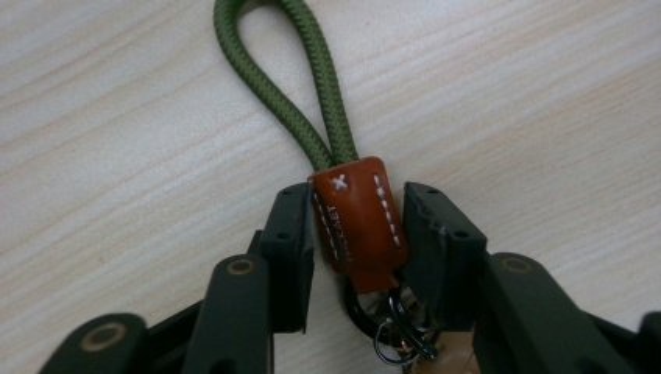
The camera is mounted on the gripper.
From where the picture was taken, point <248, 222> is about 11.0 centimetres away.
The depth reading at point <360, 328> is 10.7 centimetres.
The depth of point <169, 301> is 11.0 centimetres.
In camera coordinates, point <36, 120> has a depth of 10.9 centimetres.
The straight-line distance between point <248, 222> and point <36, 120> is 7.6 centimetres.
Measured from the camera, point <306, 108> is 11.0 centimetres away.
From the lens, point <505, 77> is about 11.0 centimetres away.
